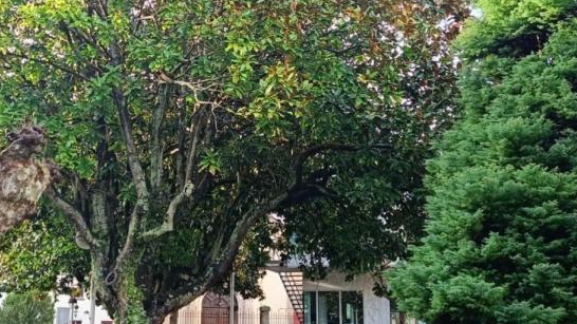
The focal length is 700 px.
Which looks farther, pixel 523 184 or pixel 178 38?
pixel 178 38

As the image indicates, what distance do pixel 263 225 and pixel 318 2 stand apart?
20.4 ft

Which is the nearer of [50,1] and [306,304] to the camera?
[50,1]

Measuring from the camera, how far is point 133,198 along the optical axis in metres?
12.3

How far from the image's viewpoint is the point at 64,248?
586 inches

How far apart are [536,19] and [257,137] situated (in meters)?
5.21

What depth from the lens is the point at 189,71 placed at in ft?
35.7

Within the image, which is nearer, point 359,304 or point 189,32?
point 189,32

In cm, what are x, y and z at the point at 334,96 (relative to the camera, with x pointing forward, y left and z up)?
(1136, -73, 105)

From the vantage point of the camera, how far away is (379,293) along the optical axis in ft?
44.6

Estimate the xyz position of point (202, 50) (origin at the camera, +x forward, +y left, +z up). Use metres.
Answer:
(10.84, 1.35, 1.75)

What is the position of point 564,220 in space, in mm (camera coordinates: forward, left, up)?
(6990, -2646, -560)

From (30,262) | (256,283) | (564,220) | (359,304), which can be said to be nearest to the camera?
(564,220)

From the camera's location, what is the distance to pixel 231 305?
18.9 metres

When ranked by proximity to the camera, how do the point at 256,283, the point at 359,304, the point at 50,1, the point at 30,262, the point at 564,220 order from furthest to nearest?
1. the point at 359,304
2. the point at 256,283
3. the point at 30,262
4. the point at 50,1
5. the point at 564,220

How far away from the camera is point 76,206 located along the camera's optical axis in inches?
501

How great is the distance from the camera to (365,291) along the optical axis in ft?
91.8

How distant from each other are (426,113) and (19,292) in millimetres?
15321

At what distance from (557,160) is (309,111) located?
4.00m

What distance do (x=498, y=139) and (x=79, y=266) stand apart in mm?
12566

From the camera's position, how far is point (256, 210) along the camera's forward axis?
1293 cm

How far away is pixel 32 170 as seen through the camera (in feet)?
20.3

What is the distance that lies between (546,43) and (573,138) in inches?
50.2
